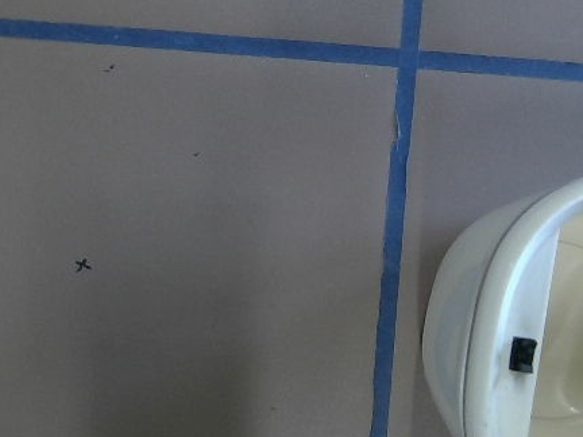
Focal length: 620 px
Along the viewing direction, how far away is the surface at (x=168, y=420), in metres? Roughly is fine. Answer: Maybe 0.34 metres.
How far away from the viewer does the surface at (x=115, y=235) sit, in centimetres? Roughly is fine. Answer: Around 35 centimetres.
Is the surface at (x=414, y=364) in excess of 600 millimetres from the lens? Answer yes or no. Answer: No
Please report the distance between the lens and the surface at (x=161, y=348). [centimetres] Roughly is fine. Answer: I'd estimate 34 centimetres.
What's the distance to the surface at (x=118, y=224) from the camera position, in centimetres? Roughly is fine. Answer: It's about 35 centimetres away.
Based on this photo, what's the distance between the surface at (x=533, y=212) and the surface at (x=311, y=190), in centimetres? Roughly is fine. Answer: Roughly 15 centimetres.
